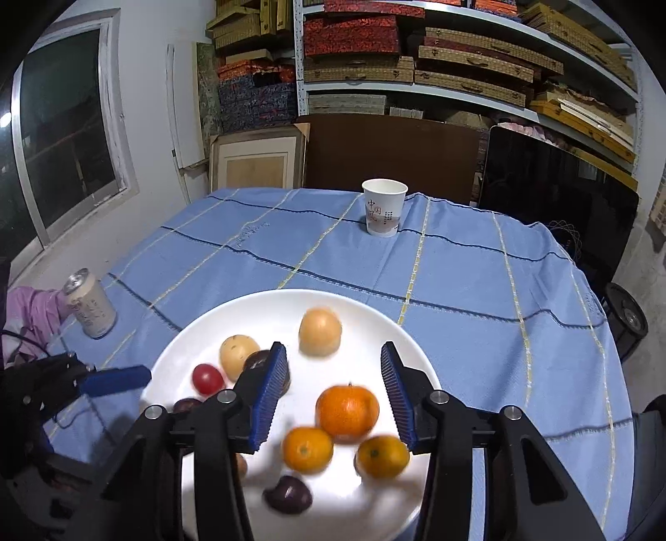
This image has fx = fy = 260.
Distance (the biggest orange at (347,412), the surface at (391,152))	1178 mm
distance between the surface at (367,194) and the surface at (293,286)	184 mm
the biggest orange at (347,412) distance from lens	157 mm
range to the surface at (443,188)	1073 mm
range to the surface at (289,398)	207 mm
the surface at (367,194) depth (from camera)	382 mm
